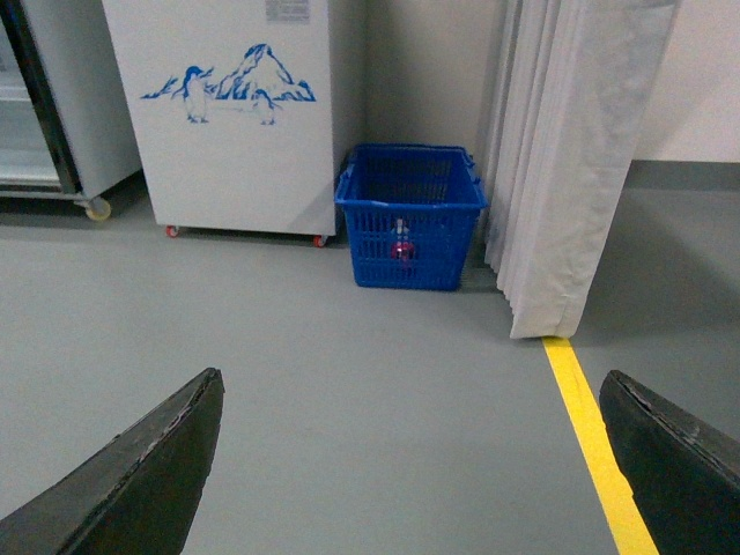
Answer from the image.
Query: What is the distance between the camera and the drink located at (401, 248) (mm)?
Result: 1053 mm
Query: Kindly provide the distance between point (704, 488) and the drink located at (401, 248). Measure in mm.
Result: 987 mm
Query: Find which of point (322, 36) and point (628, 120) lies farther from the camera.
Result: Point (322, 36)
